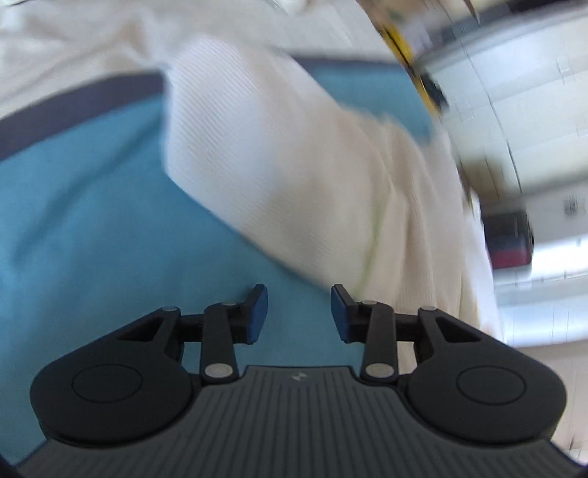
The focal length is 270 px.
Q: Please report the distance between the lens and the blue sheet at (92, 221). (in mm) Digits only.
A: 110
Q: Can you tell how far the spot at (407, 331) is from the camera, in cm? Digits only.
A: 9.0
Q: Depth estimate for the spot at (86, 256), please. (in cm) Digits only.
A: 10.6
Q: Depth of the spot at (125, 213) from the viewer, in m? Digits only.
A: 0.123
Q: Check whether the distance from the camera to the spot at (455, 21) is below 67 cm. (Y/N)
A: N.
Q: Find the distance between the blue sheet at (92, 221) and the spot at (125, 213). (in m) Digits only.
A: 0.019
